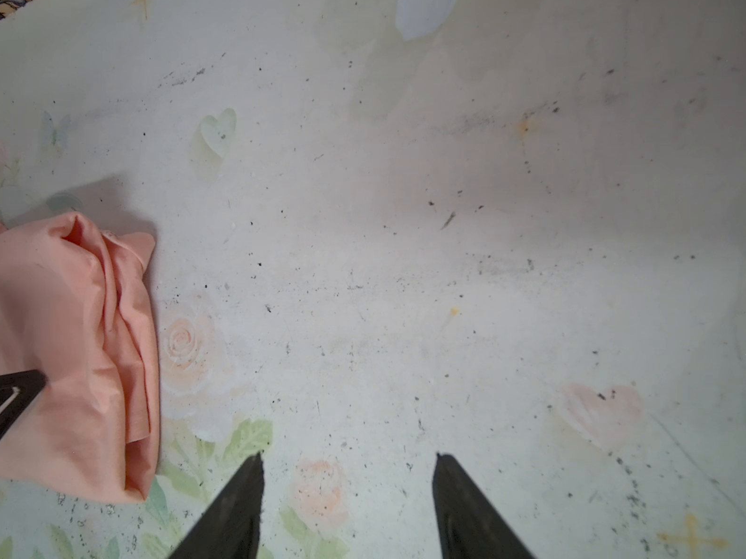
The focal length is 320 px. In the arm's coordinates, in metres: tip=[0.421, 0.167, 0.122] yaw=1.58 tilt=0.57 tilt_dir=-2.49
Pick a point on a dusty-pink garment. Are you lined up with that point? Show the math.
Dusty-pink garment: pixel (44, 282)
Where the gripper would land: (410, 373)
Error right in the image: about -0.298 m
Error up in the image: about 0.055 m
Image right, in the arm's axes = (cos(yaw), sin(yaw)) = (cos(1.58), sin(1.58)) = (-0.009, 1.000)
Image up, in the arm's axes = (-sin(yaw), cos(yaw)) = (-1.000, -0.009)
Move = error right * image right + error up * image up = -0.298 * (-0.009, 1.000) + 0.055 * (-1.000, -0.009) = (-0.052, -0.298) m
New position = tip + move = (0.421, 0.167) + (-0.052, -0.298) = (0.369, -0.131) m
Length of the move = sqrt((-0.052)^2 + (-0.298)^2) = 0.303 m
Lined up (within 0.02 m)? 0.303 >= 0.02, so no
